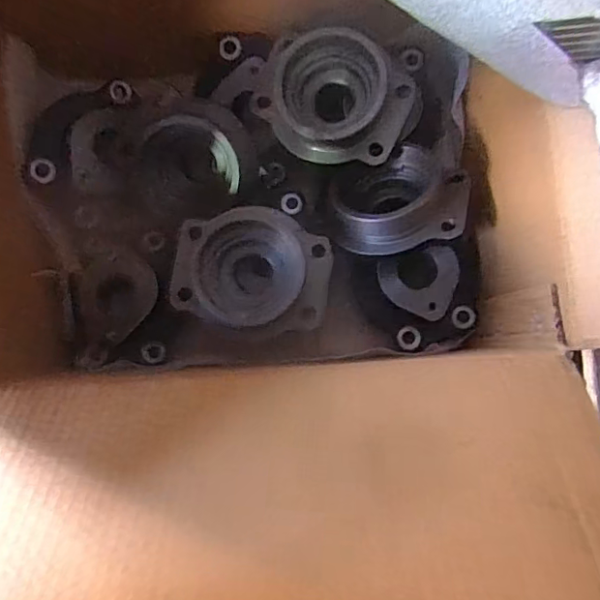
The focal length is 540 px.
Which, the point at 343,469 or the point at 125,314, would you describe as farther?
the point at 125,314

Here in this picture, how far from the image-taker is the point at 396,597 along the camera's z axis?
20.3cm

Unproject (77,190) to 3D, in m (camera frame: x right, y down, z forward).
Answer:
(-0.184, -0.091, 0.447)

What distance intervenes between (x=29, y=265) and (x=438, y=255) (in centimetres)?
32.1

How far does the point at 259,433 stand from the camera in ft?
0.865

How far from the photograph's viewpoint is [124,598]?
20.7cm

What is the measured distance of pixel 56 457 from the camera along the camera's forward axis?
261 mm

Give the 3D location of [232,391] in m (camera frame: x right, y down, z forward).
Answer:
(-0.036, 0.049, 0.288)

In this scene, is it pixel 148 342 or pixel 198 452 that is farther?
pixel 148 342

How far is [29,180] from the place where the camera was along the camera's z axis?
1.396 feet

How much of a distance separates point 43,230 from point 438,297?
0.325m

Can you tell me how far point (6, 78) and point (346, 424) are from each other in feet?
1.204

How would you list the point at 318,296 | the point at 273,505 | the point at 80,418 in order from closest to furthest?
the point at 273,505 → the point at 80,418 → the point at 318,296

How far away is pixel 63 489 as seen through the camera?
24.7 centimetres

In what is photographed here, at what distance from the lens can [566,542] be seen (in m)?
0.220

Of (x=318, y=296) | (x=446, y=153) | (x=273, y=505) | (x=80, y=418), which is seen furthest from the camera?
(x=446, y=153)

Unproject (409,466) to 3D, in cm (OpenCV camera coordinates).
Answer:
(5.0, 7.6, 24.6)

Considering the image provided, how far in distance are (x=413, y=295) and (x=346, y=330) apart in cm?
6.8

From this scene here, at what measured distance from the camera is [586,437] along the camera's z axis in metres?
0.259

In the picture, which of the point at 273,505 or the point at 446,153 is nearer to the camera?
the point at 273,505

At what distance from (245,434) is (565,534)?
0.479 feet

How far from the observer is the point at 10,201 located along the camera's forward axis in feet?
1.322

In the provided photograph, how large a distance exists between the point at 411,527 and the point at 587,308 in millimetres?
158
